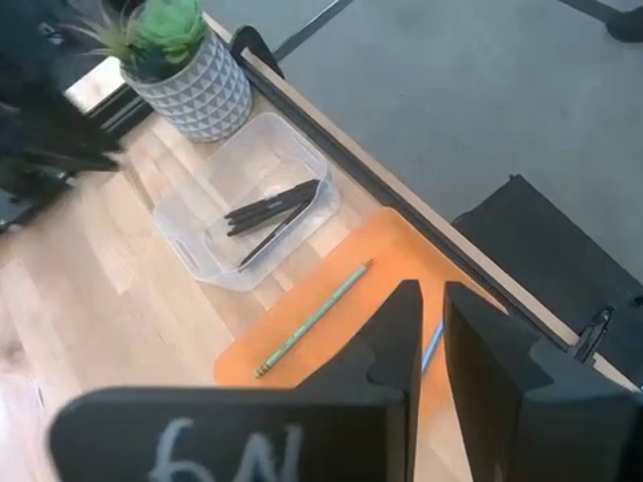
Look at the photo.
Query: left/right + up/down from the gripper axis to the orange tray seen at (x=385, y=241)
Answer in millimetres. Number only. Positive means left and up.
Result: [12, -127]
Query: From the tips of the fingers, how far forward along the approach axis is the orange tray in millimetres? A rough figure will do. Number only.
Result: 381
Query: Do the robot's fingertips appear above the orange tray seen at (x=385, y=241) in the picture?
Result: no
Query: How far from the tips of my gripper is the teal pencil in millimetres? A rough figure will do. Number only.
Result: 400
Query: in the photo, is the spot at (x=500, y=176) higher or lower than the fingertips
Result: higher
